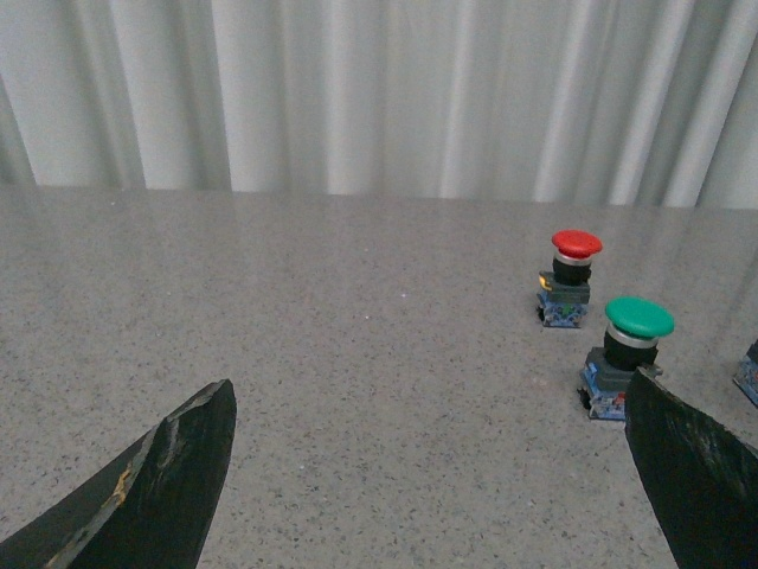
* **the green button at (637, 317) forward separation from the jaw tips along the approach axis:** 15 cm.
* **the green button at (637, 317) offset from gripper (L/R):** 14 cm to the right.
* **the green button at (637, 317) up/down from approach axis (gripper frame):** 8 cm down.
